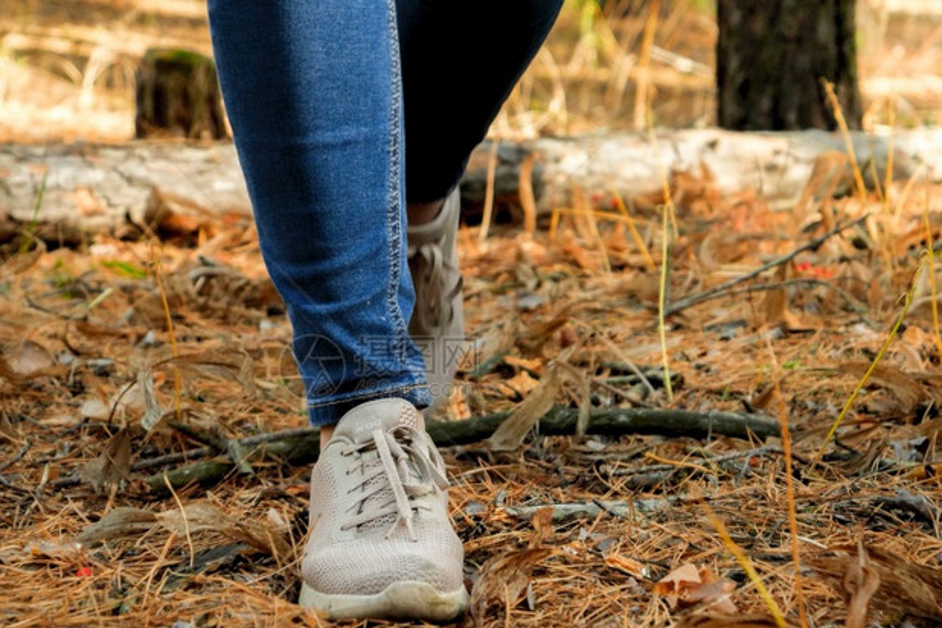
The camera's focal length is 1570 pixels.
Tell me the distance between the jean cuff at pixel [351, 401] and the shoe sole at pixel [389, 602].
14.8 centimeters
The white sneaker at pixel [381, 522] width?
8.0 centimeters
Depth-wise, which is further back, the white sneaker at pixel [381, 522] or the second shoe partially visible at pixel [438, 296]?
the second shoe partially visible
